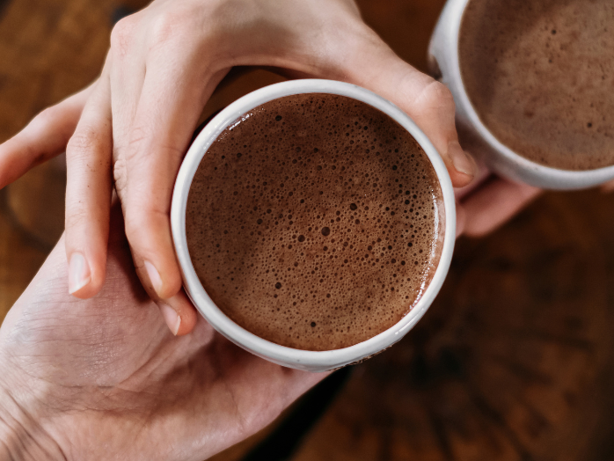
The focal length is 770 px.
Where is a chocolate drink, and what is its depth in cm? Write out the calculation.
Position in the image: (314, 221)
Endpoints: (186, 212), (442, 231)
Span in the image = √((442 - 186)² + (231 - 212)²) = 257 px
Physical span ≈ 8.3 cm
Depth = focal length · physical span / span in the image = 770 · 8.3 / 257 = 24.9 cm
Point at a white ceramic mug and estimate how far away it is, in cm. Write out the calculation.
Position in the image: (242, 332)
Endpoints: (276, 84), (329, 369)
Span in the image = √((329 - 276)² + (369 - 84)²) = 290 px
Physical span ≈ 8.8 cm
Depth = focal length · physical span / span in the image = 770 · 8.8 / 290 = 23.4 cm
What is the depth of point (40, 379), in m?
0.271
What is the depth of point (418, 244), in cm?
25.3
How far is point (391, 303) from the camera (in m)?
0.248
